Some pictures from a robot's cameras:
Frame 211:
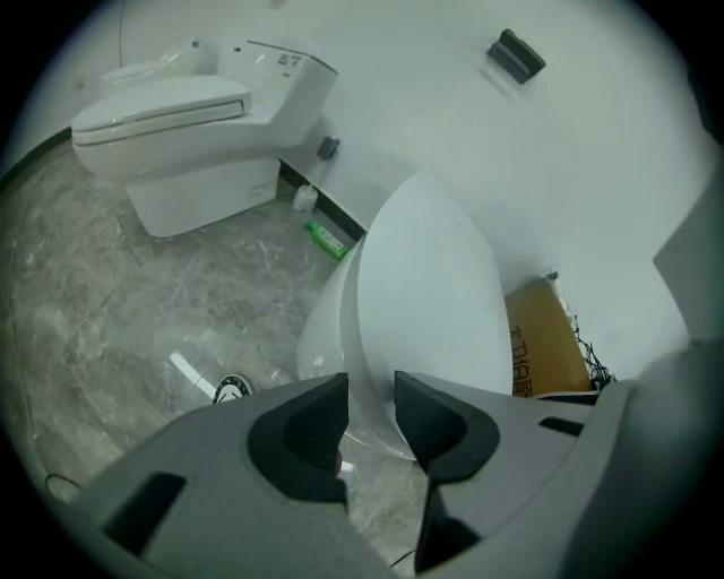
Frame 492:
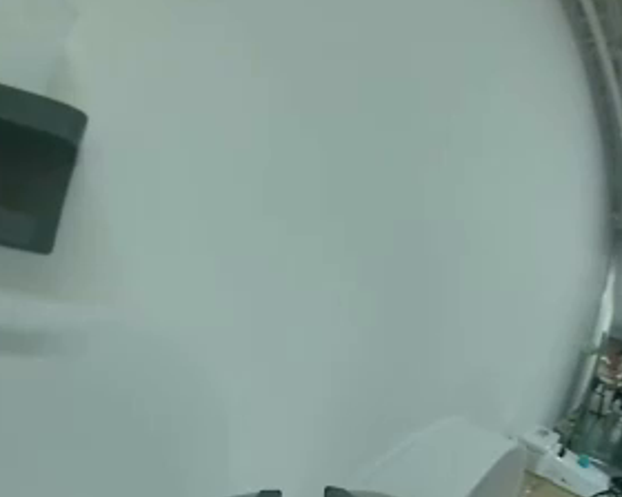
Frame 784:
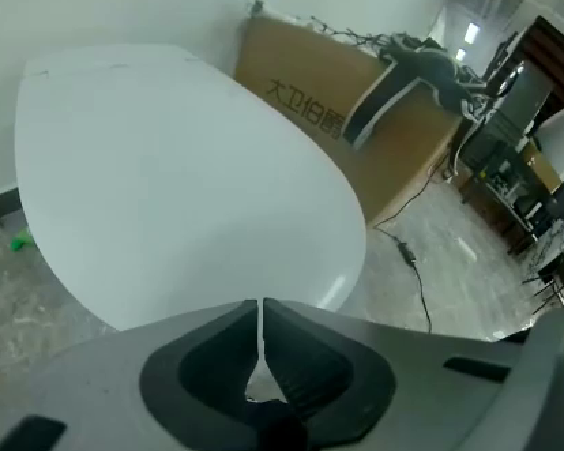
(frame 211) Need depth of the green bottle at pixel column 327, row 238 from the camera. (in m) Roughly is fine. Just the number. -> 0.76
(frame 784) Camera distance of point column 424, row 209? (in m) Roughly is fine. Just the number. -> 1.50
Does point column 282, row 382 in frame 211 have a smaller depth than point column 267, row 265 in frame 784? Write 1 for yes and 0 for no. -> 0
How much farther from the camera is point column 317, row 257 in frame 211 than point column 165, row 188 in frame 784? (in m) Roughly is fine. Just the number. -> 0.56
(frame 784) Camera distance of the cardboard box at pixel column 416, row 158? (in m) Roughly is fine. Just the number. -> 0.51
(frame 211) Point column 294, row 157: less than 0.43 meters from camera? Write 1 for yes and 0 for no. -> 0
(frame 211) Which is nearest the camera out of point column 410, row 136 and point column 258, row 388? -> point column 258, row 388
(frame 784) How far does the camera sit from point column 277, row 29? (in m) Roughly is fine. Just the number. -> 0.53
